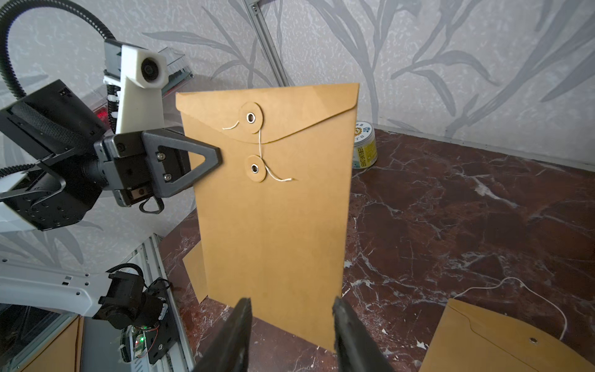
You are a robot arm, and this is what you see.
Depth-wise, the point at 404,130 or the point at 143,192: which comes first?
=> the point at 143,192
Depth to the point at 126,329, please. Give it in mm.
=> Looks like 524 mm.
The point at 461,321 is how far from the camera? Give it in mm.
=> Its depth is about 304 mm.
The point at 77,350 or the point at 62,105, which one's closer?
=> The point at 62,105 is nearer.
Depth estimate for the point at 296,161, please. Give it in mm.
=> About 172 mm.
